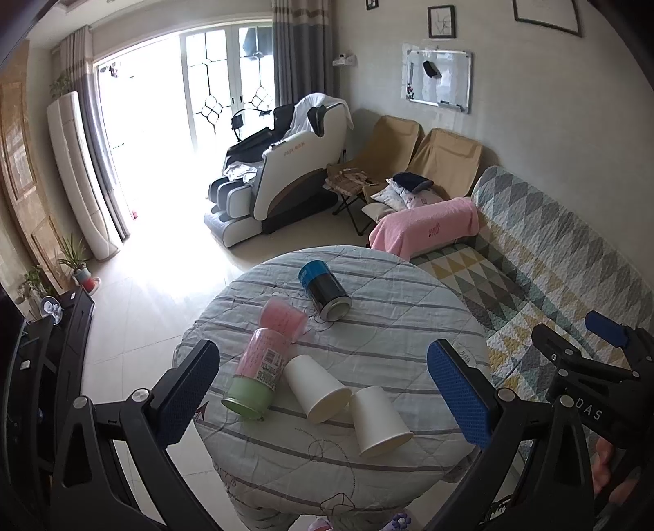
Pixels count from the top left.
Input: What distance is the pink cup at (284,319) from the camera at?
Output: 0.410 meters
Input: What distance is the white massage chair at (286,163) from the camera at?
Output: 1.717 meters
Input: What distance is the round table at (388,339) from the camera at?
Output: 0.432 meters
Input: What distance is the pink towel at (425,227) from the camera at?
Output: 1.055 meters
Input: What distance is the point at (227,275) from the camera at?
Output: 1.676 meters
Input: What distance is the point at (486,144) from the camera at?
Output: 1.160 meters
